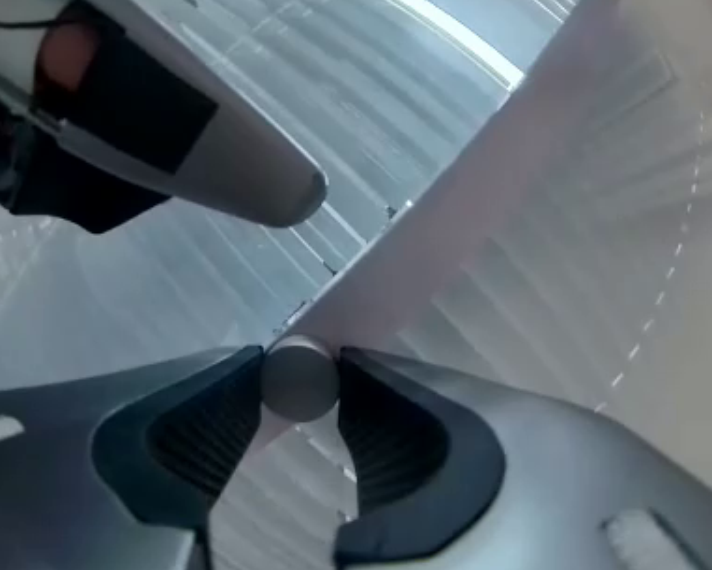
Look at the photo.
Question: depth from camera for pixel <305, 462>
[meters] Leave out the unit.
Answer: 0.178

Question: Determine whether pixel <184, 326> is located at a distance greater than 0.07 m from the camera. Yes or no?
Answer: yes

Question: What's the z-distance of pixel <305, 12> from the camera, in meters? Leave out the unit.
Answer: 0.160

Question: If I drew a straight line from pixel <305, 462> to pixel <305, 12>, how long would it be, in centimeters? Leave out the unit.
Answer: 33.7

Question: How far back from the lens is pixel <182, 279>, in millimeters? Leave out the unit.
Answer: 172

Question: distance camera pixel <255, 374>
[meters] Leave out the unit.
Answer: 0.103

